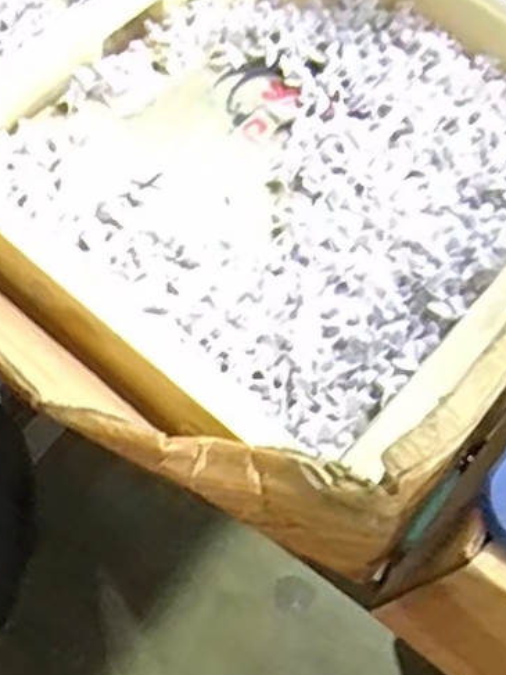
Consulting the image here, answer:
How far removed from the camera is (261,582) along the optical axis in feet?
3.191

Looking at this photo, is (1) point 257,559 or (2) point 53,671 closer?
(2) point 53,671

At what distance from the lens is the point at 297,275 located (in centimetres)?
25.3

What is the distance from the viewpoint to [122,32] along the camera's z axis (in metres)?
0.281

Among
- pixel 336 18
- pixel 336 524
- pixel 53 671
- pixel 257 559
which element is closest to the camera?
pixel 336 524

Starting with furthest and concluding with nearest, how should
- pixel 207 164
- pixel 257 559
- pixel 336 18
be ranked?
pixel 257 559
pixel 336 18
pixel 207 164

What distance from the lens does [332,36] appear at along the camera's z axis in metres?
0.309

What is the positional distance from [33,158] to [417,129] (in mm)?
128

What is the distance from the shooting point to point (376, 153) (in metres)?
0.279

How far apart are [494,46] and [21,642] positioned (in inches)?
32.03

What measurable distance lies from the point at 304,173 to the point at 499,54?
3.64 inches

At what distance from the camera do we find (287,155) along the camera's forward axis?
279 mm

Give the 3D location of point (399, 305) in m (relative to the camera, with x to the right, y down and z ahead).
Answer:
(0.042, -0.009, 0.251)

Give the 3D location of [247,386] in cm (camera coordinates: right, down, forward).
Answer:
(-0.2, 1.4, 23.6)

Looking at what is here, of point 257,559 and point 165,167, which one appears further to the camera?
point 257,559

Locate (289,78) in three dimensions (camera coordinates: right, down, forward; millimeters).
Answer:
(11, -91, 298)

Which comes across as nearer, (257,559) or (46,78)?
(46,78)

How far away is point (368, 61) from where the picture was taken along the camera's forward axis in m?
0.305

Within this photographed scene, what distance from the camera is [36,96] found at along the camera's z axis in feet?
0.871

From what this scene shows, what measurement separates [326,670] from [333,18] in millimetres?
807

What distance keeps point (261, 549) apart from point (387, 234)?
2.551 feet

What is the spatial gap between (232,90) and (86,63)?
0.173ft

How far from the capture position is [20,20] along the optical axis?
28.1 centimetres
